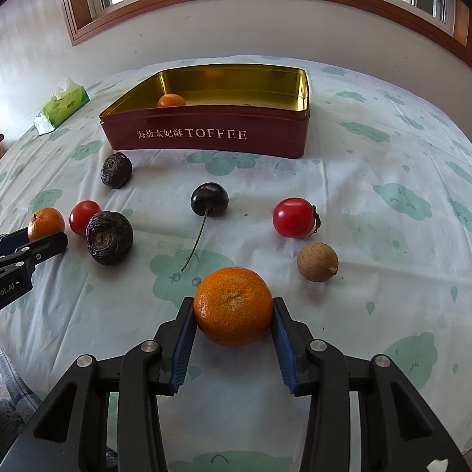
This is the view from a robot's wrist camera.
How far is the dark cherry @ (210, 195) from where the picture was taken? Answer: 6.1 inches
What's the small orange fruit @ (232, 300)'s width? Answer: 1.5 inches
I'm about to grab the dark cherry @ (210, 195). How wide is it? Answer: 1.1 inches
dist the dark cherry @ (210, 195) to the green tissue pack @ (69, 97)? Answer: 21.0 inches
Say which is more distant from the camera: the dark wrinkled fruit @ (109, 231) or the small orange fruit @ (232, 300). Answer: The dark wrinkled fruit
